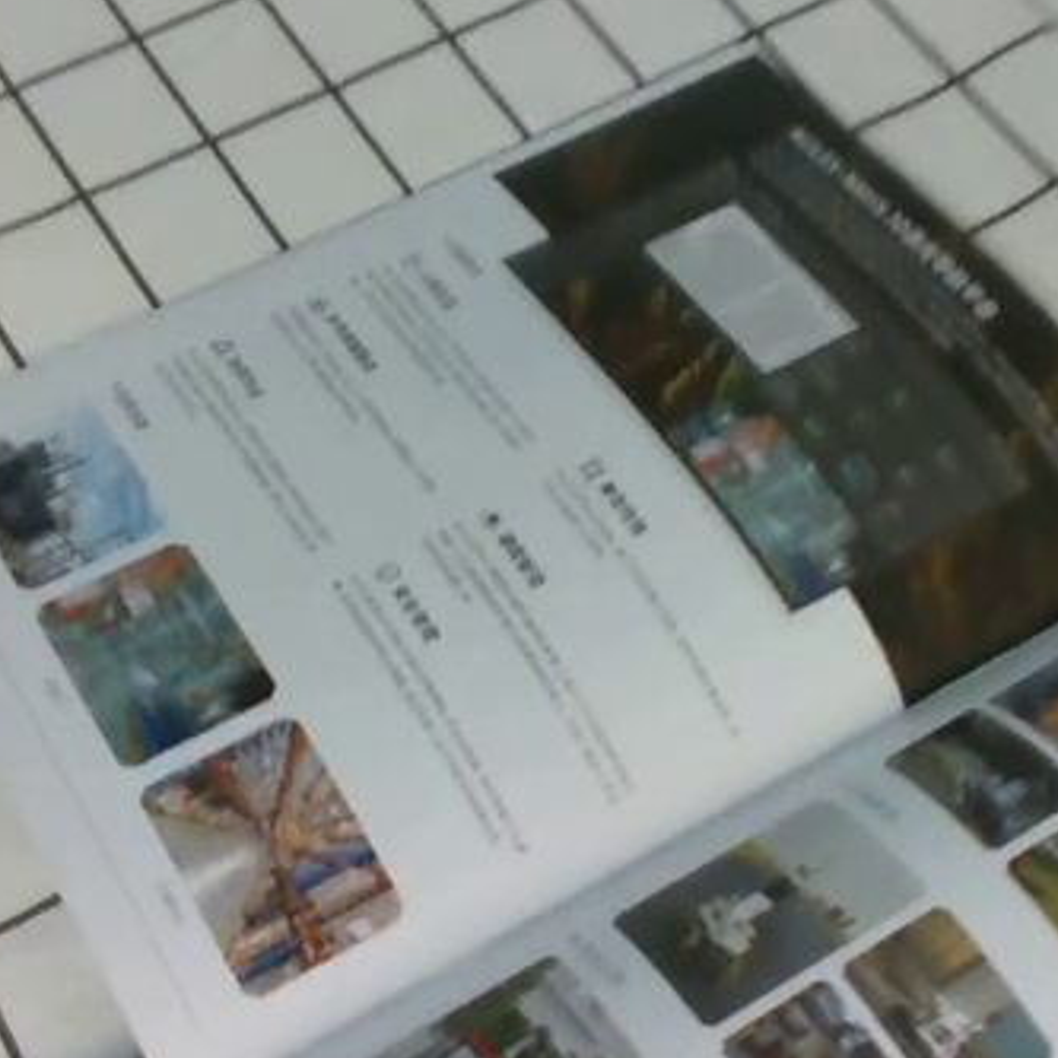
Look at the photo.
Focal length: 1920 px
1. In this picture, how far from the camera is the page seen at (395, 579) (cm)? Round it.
About 49cm.
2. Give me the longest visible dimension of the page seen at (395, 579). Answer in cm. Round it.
About 30cm.
